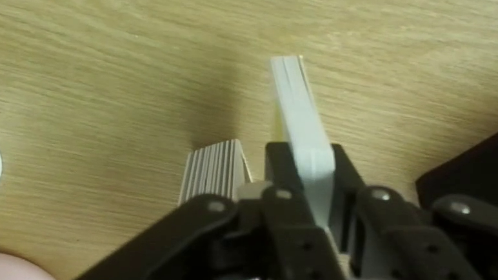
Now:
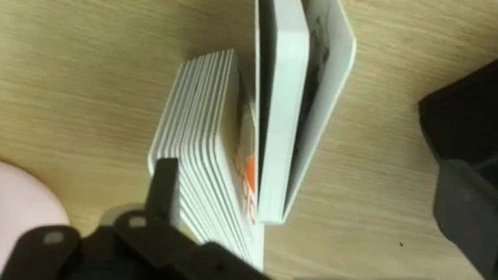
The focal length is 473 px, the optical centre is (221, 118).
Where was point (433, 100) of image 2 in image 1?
[429, 179]
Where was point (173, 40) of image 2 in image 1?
[178, 132]
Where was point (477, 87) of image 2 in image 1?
[470, 167]
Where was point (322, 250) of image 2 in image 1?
out of view
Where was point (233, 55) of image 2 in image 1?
[238, 145]
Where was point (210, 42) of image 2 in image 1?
[213, 132]
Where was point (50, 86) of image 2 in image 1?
[57, 179]
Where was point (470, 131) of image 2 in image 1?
hidden
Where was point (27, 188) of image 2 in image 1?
out of view
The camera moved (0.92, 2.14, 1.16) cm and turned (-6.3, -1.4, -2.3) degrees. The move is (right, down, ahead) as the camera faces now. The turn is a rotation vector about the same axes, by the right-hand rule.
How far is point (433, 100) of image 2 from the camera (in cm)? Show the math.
Same point in image 1: (429, 179)
Lens distortion: small
With the camera's turn undone = (429, 179) rotated by (6.3, 1.4, 2.3) degrees = (439, 136)
Disparity in y = 136 − 100 = 36 px
Pixels from centre = 136 − 118 = 18 px
Depth = (focal length × move down − pixels from centre × move ahead) / disparity = (473 × 2.14 − 18 × 1.16) / 36 = (1012.22 − 20.88) / 36 = 991.34 / 36 = 27.5 cm
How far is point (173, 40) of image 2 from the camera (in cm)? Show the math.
Same point in image 1: (178, 132)
Lens distortion: small
With the camera's turn undone = (178, 132) rotated by (6.3, 1.4, 2.3) degrees = (190, 78)
Disparity in y = 78 − 40 = 38 px
Pixels from centre = 78 − 118 = -40 px
Depth = (focal length × move down − pixels from centre × move ahead) / disparity = (473 × 2.14 − (-40) × 1.16) / 38 = (1012.22 − (-46.4)) / 38 = 1058.62 / 38 = 27.9 cm
